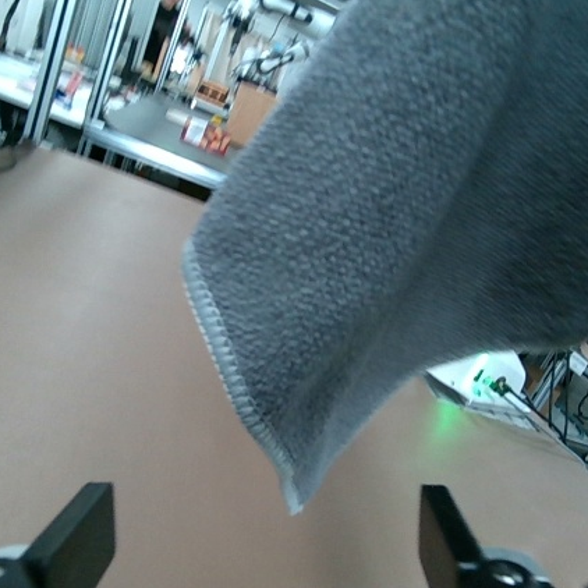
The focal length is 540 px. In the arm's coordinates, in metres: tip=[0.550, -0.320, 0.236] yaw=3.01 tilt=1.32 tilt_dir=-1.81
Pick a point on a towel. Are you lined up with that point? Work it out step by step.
Towel: pixel (410, 204)
Spot straight below the gripper: (268, 497)
Error right in the picture ≈ -0.001 m
Error up in the picture ≈ -0.008 m (as if seen from straight overhead; perspective puts the point's pixel above the landing spot)
Picture right, in the arm's axes = (cos(yaw), sin(yaw)) = (cos(3.01), sin(3.01)) = (-0.991, 0.131)
Picture up, in the arm's axes = (-sin(yaw), cos(yaw)) = (-0.131, -0.991)
Move = error right × picture right + error up × picture up = -0.001 × (-0.991, 0.131) + (-0.008) × (-0.131, -0.991) = (0.002, 0.008) m
New position = tip + move = (0.550, -0.320) + (0.002, 0.008) = (0.552, -0.312) m
Length of the move = √(0.002² + 0.008²) = 0.008 m
Lined up (within 0.02 m)? 0.008 < 0.02, so yes
